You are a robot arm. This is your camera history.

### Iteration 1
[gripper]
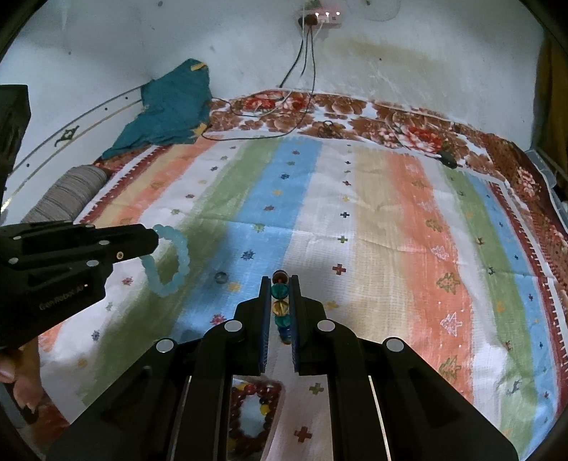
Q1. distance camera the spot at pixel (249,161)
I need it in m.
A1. Roughly 0.56 m.

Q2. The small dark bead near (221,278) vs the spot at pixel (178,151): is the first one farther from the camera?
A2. no

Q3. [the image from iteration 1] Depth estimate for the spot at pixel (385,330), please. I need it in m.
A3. 0.24 m, roughly.


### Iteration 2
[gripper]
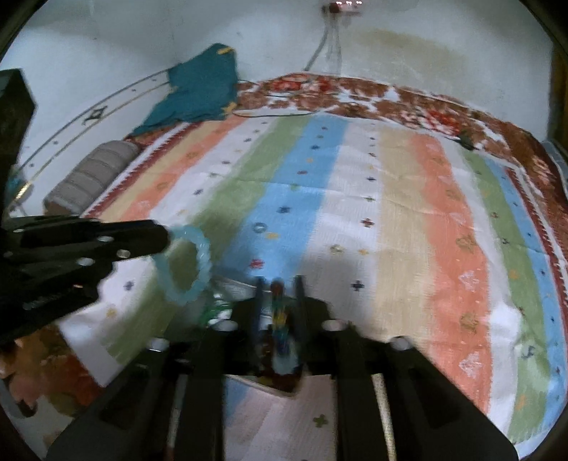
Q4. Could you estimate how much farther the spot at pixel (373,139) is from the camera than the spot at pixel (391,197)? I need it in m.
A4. Around 0.17 m deeper.

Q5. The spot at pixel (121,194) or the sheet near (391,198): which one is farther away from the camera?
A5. The spot at pixel (121,194) is deeper.

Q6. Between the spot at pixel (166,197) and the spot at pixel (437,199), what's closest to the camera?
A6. The spot at pixel (437,199) is the nearer one.


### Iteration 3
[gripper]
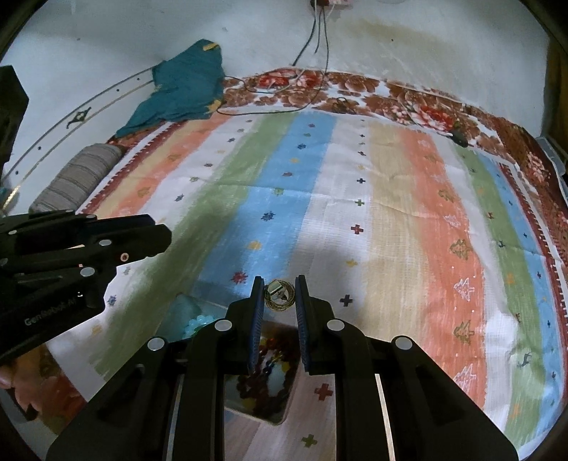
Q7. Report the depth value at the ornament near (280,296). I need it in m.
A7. About 0.12 m from the camera.

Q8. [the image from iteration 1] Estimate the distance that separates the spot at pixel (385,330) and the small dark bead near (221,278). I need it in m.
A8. I get 0.25 m.

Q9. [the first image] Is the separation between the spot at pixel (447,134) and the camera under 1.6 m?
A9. yes

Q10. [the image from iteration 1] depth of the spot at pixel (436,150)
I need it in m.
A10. About 0.60 m.

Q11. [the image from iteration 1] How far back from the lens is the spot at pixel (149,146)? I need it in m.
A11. I'd estimate 0.71 m.

